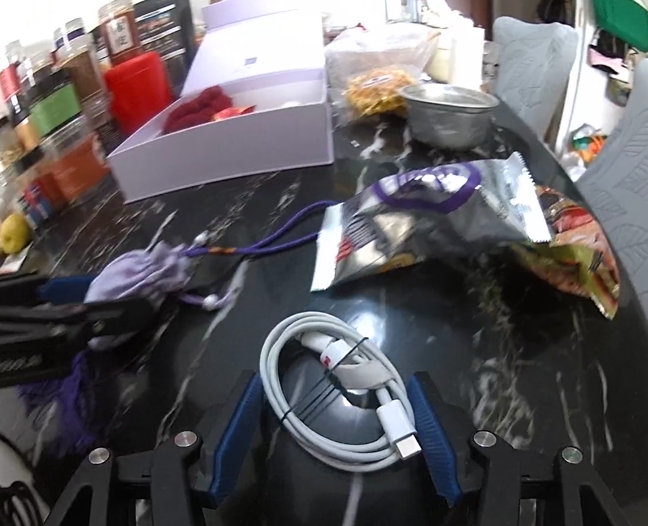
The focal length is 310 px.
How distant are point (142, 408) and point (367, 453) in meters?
0.109

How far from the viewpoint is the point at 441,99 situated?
0.287 meters

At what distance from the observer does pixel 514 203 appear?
0.392ft

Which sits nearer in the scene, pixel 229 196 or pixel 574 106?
pixel 229 196

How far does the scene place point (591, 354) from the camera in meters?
0.113

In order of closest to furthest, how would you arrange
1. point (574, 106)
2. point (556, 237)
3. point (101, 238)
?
point (556, 237) → point (101, 238) → point (574, 106)

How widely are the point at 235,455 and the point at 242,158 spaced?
244 mm

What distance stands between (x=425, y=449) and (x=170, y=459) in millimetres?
75

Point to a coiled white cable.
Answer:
(342, 399)

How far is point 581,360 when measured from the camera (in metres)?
0.112

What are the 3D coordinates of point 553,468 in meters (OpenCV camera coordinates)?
(0.060, 0.052, 0.052)

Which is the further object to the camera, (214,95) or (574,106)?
(574,106)

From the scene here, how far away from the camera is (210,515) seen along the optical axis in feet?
0.286

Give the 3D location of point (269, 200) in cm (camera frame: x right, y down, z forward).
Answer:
(-4.2, -4.9, 23.7)

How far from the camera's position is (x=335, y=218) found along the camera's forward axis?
190mm

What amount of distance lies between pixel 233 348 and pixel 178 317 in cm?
4.4

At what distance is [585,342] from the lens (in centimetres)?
11.8

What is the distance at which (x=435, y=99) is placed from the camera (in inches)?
11.31
